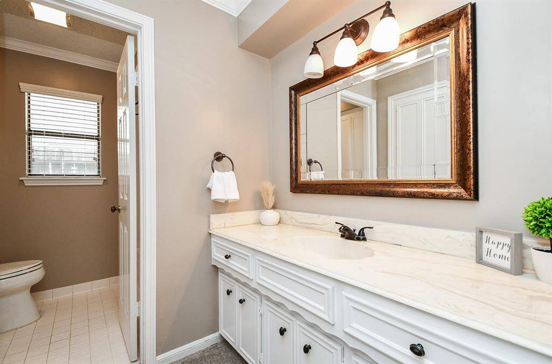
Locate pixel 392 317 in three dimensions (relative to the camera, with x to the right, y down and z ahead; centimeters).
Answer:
(34, 40, 77)

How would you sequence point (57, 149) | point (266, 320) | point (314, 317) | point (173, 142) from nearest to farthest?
point (314, 317), point (266, 320), point (173, 142), point (57, 149)

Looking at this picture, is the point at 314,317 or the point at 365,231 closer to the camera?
the point at 314,317

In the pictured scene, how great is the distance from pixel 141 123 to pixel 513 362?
184cm

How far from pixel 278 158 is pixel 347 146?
66 cm

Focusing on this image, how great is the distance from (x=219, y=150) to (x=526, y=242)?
66.1 inches

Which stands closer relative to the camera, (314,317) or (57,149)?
(314,317)

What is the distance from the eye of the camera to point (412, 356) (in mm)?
726

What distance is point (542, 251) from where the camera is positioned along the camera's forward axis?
2.72 ft

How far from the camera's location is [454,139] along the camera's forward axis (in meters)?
1.13

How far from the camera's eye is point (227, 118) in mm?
1939

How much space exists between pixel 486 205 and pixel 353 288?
67 centimetres

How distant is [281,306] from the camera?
50.6 inches

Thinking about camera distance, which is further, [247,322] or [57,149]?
[57,149]

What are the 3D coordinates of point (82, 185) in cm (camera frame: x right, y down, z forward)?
(-198, 3, 270)

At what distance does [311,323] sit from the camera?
1.11 meters

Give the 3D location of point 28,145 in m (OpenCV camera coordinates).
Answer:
(-2.31, -0.34, 2.45)

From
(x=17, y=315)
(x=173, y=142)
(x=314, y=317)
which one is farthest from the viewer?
(x=17, y=315)

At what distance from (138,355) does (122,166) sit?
51.1 inches

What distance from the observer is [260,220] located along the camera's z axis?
80.4 inches

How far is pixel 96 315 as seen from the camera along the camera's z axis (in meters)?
2.28

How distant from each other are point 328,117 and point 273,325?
128 cm

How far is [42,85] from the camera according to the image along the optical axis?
98.8 inches
